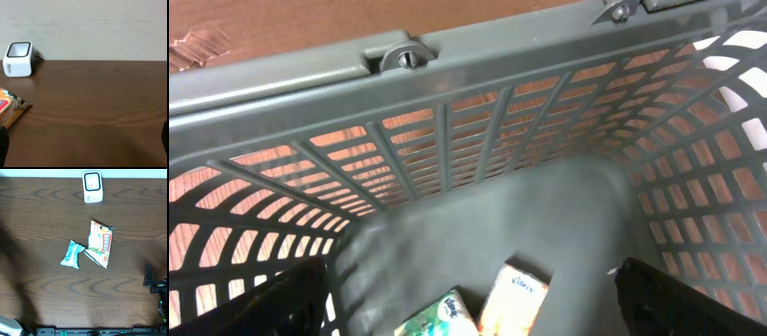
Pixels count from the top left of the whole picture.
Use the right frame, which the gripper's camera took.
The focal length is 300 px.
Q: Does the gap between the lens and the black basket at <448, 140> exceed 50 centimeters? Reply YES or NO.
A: NO.
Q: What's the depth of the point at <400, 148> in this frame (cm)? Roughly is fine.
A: 19 centimeters.
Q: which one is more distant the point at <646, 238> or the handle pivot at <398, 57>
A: The point at <646, 238>.
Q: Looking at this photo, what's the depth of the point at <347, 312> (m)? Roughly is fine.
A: 0.32 meters.
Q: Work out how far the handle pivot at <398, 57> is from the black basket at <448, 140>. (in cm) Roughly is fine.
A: 9 centimeters.
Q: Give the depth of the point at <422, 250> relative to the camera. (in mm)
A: 342 millimeters.
